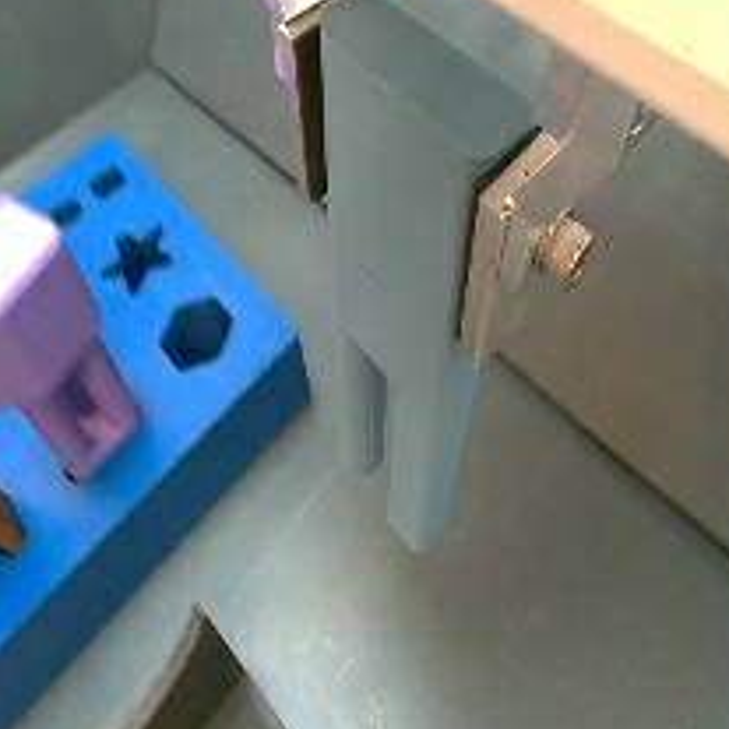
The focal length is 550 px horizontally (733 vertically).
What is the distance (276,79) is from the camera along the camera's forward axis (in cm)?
45.8

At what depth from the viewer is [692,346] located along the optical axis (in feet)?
0.958

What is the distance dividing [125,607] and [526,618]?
0.220 metres

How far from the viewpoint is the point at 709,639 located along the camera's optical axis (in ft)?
0.907

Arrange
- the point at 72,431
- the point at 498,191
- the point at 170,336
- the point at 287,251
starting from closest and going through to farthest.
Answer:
the point at 498,191
the point at 72,431
the point at 170,336
the point at 287,251

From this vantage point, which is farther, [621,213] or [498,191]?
[621,213]

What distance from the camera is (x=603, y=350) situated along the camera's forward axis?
319 mm

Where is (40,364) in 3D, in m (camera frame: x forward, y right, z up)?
(0.231, -0.135, 0.000)

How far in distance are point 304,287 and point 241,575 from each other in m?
0.164

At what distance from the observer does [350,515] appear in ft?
1.060

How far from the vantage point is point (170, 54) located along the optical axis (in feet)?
1.747

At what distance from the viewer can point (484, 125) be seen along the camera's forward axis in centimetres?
10.5

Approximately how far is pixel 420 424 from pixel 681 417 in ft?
0.661

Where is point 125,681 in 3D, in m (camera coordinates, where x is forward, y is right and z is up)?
(0.291, -0.125, -0.125)

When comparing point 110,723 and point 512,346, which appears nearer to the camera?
point 110,723

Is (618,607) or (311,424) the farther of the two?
(311,424)

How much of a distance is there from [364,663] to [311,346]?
161 mm

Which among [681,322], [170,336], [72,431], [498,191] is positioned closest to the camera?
[498,191]

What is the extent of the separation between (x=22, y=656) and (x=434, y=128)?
0.279m

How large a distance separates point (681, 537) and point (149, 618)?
29.6 cm

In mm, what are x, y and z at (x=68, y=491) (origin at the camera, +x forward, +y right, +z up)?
(287, -153, -49)

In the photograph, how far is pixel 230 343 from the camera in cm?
32.2

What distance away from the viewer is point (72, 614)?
282 mm
